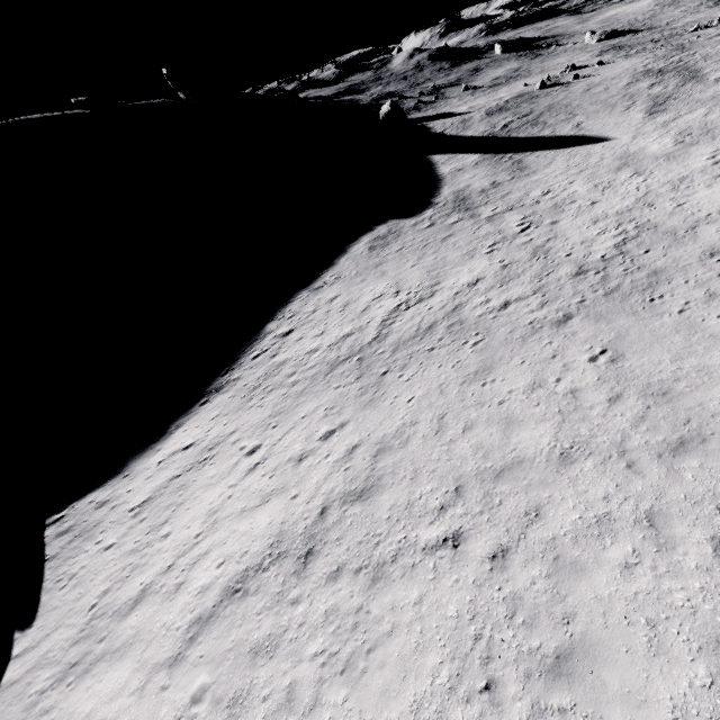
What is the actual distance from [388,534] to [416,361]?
24.4 feet

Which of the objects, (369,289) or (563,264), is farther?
(369,289)

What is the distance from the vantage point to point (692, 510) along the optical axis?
7570 millimetres

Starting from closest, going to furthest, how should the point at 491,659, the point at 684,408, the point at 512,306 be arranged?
the point at 491,659, the point at 684,408, the point at 512,306

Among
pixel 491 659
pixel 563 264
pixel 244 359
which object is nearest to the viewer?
pixel 491 659

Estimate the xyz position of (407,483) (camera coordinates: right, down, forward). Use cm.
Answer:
(142, 366, 1070)

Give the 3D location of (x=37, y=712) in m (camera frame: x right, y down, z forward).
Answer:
(-8.33, 9.12, 9.30)

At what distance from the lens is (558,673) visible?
6.36 m

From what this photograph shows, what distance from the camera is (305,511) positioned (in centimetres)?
1138

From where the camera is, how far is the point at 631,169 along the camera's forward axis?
81.0 feet

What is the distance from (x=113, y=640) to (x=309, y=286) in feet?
67.9

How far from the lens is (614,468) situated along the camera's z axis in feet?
29.0

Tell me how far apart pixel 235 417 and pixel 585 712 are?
596 inches

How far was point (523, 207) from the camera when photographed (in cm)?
2544

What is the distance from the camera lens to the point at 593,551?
300 inches

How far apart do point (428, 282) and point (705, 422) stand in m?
13.8

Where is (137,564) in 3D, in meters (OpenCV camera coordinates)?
(-7.57, 6.95, 12.26)

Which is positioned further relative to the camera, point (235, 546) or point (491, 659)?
point (235, 546)

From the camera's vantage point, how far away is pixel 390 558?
9.12 metres

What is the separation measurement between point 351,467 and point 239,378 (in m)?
10.3

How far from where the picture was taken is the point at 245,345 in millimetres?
22297

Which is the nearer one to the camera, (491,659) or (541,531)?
(491,659)

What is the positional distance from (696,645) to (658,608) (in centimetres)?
62
